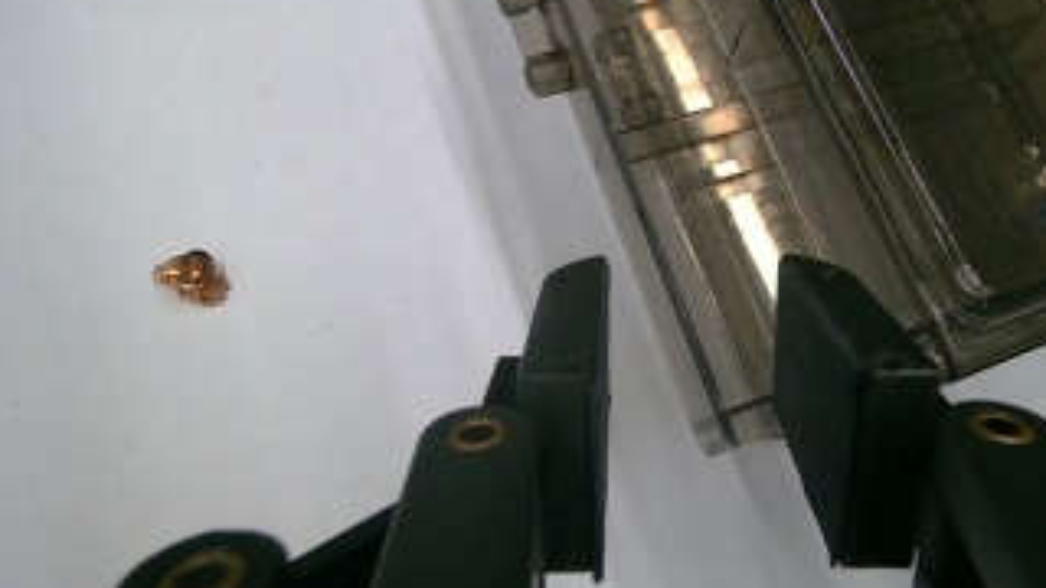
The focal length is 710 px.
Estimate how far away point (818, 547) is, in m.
0.20
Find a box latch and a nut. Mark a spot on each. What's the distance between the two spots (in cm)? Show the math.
Box latch: at (537, 34), depth ≈ 18.3 cm
Nut: at (194, 276), depth ≈ 20.3 cm
Offset in the image plane ≈ 11.9 cm
Depth offset = 20.3 - 18.3 = 2.0 cm
Total distance = √(offset in the image plane² + depth offset²) = √(11.9² + 2.0²) = 12.1 cm
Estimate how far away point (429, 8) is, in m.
0.24
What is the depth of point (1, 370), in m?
0.20
